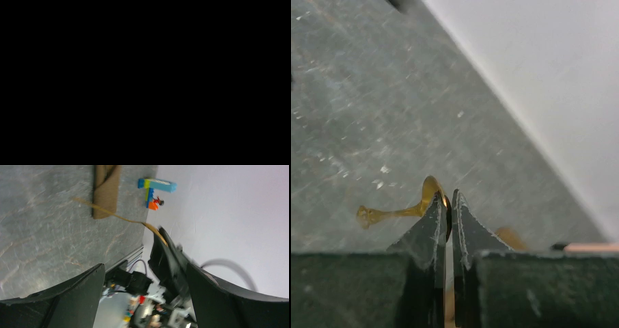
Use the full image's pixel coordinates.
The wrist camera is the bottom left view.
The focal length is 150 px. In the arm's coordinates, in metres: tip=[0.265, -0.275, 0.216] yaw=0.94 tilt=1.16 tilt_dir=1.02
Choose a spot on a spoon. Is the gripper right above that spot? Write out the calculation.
Spoon: pixel (126, 218)
Going straight down, the gripper lands at: (9, 218)
Error right in the image: about 0.305 m
Error up in the image: about -0.202 m
Image right, in the arm's axes = (cos(yaw), sin(yaw)) = (cos(0.94), sin(0.94)) = (0.590, 0.808)
Image up, in the arm's axes = (-sin(yaw), cos(yaw)) = (-0.808, 0.590)
Move = error right * image right + error up * image up = 0.305 * (0.590, 0.808) + (-0.202) * (-0.808, 0.590) = (0.343, 0.127) m
Target = tip + move = (0.265, -0.275) + (0.343, 0.127) = (0.608, -0.148) m
Distance to move = sqrt(0.343^2 + 0.127^2) = 0.366 m
Lined up (within 0.02 m)? 0.366 >= 0.02, so no
